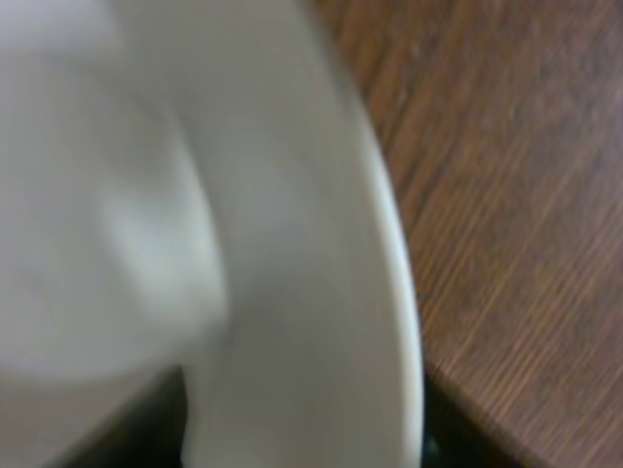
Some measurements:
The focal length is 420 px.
[request] What depth would a depth sensor at the camera report for point 622,375, in inches? Return JSON.
[reply] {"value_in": 3.6}
[request] Which of these two is further from the camera: point 24,391, point 86,160? Return JSON.
[reply] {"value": "point 24,391"}
[request] From the camera, how far is point 410,377, in inches? Return JSON.
[reply] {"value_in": 3.9}
[request] Say which is more distant from the camera: point 460,46 or point 123,394. Return JSON.
[reply] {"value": "point 123,394"}
[request] Let me know the depth of point 66,74. (in inches) Return JSON.
[reply] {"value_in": 4.1}
[request] Measure point 622,375 to point 66,74, straight line. (in inches) Return JSON.
[reply] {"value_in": 5.8}
